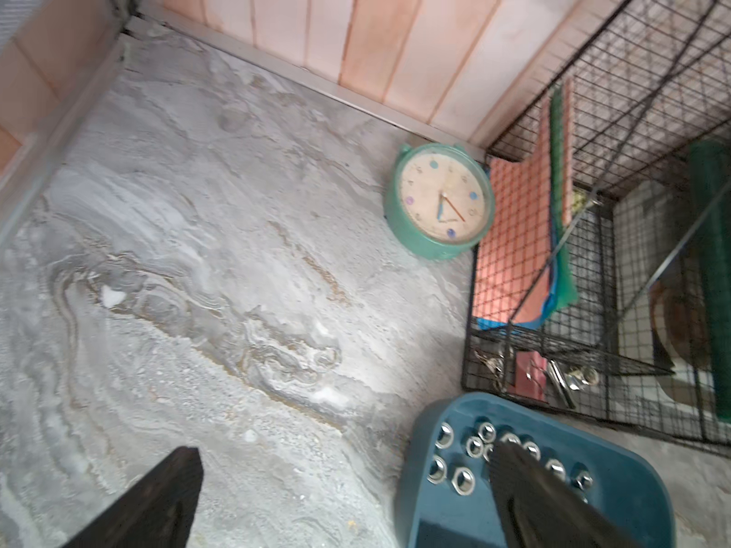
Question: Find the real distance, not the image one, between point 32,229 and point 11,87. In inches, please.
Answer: 4.7

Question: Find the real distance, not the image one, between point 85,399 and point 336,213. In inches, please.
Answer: 11.3

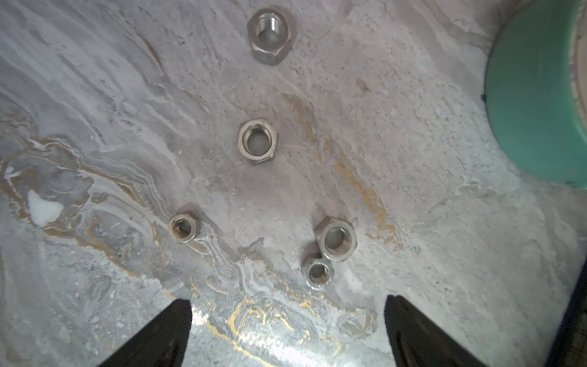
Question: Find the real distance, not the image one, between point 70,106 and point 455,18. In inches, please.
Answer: 9.8

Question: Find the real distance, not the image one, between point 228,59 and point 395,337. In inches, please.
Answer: 6.4

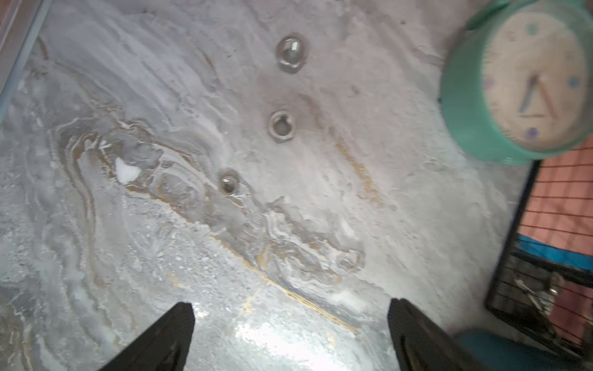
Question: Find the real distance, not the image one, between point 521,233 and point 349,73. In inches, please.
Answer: 8.7

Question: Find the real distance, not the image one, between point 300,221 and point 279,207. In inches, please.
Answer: 0.9

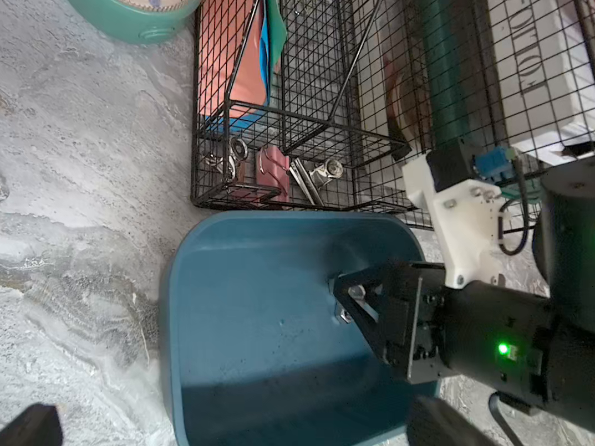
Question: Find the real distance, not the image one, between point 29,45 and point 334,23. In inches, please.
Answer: 12.7

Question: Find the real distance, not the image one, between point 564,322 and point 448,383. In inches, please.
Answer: 11.2

